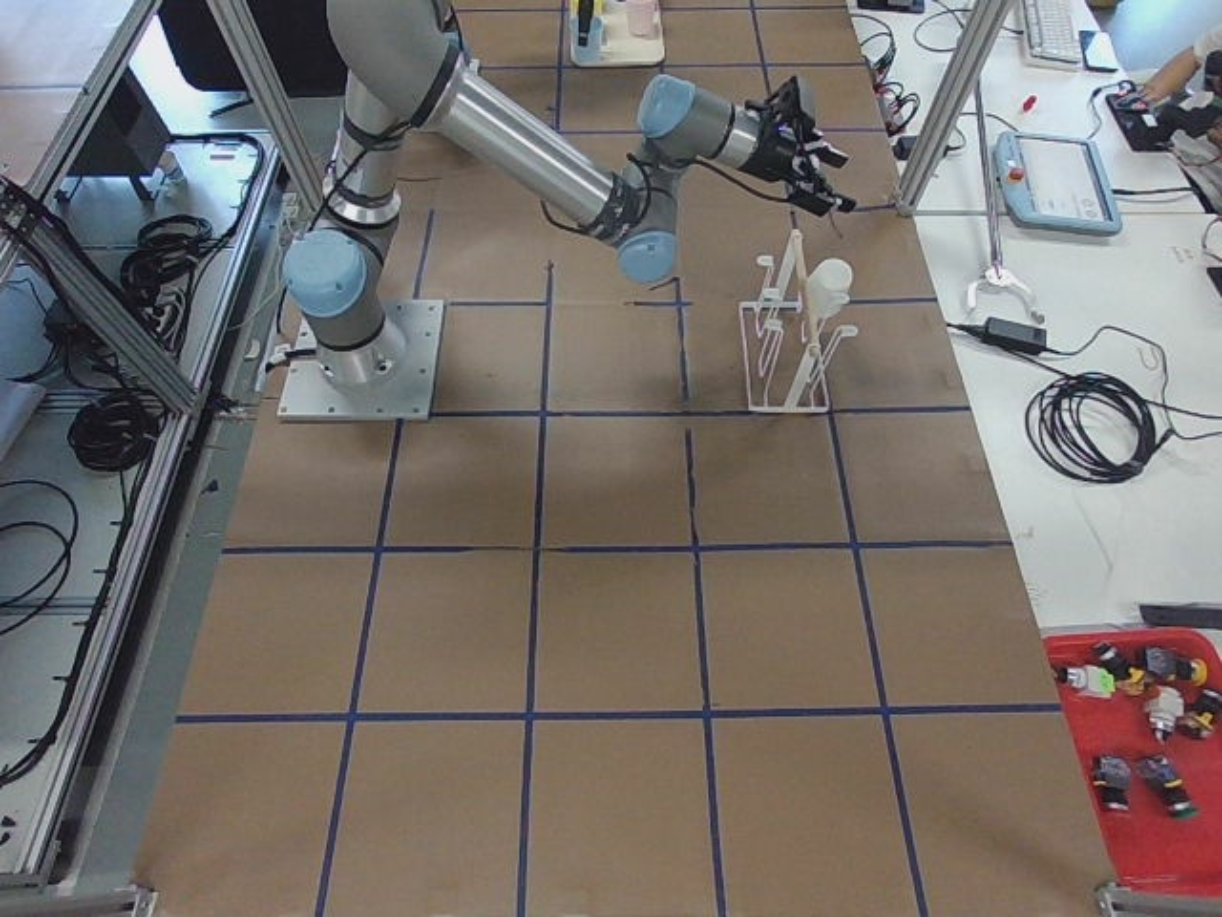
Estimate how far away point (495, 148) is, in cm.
80.6
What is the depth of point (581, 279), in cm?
133.6
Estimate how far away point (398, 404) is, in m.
1.182
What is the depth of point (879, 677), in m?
0.964
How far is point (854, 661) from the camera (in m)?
0.976
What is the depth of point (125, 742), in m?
1.692
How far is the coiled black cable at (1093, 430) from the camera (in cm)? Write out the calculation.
Opposite edges: (1055, 383), (1131, 476)
Actual size ≈ 20.3 cm
Size in the image = sqrt((1131 - 1055)^2 + (476 - 383)^2) = 120 px
Focal length ≈ 700 px
Distance = focal length * actual size / size in the image = 700 * 20.3 / 120 = 118.4 cm
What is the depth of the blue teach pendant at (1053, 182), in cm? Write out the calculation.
Opposite edges: (996, 177), (1110, 188)
Actual size ≈ 23.8 cm
Size in the image = sqrt((1110 - 996)^2 + (188 - 177)^2) = 115 px
Distance = focal length * actual size / size in the image = 700 * 23.8 / 115 = 144.9 cm
